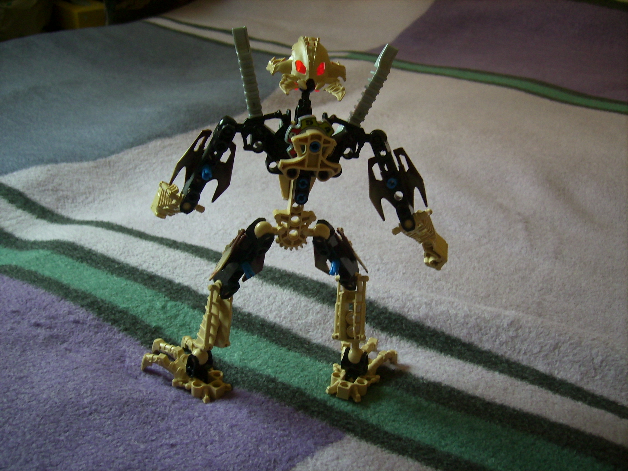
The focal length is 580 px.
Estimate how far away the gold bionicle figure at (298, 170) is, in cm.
33.3
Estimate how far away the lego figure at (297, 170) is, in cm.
33.3
